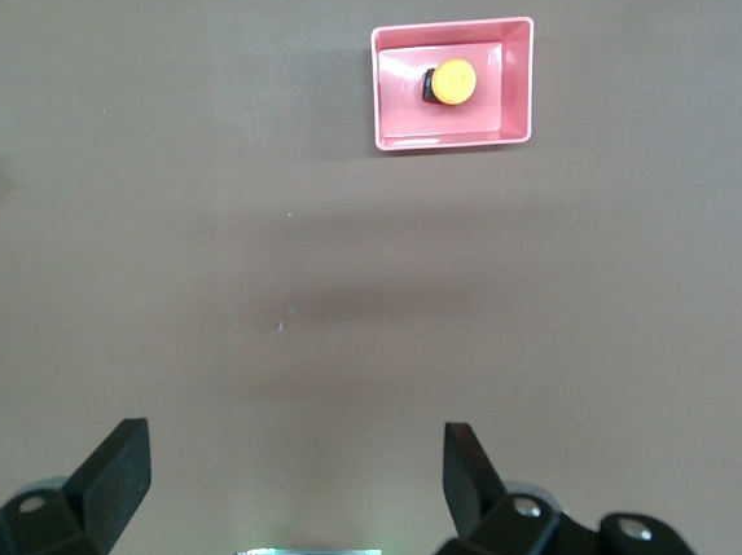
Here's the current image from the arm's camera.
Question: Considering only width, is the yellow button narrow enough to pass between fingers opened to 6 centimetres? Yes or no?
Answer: yes

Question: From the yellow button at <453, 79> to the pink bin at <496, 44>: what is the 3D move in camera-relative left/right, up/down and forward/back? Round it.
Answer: right 6 centimetres; up 6 centimetres; forward 7 centimetres

